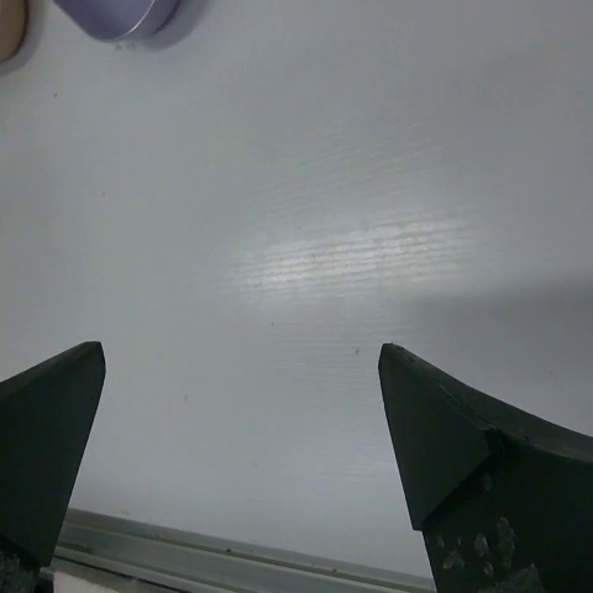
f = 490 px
For the purple plate @ x=105, y=19, what's the left/right correction for the gripper, in metres?
left: 0.114 meters
How far forward until the jaws are level with the purple plate @ x=105, y=19, in metres?
0.317 meters
